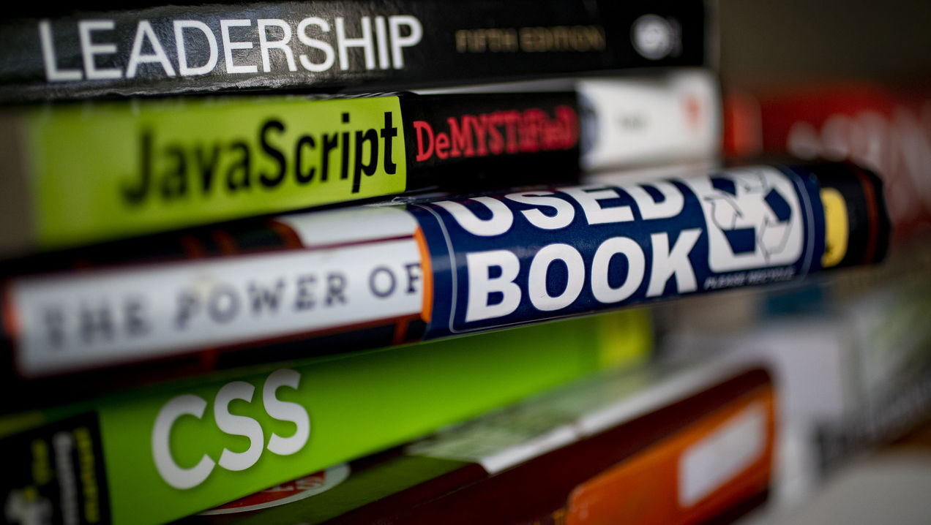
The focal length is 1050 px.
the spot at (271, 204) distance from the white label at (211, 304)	3.2 centimeters
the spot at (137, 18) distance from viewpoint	22.2 centimeters
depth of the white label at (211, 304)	20.1 centimeters
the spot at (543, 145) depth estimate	27.7 centimeters
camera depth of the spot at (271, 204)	22.4 centimeters
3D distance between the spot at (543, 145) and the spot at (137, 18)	10.7 centimeters
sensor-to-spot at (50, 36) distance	21.2 centimeters
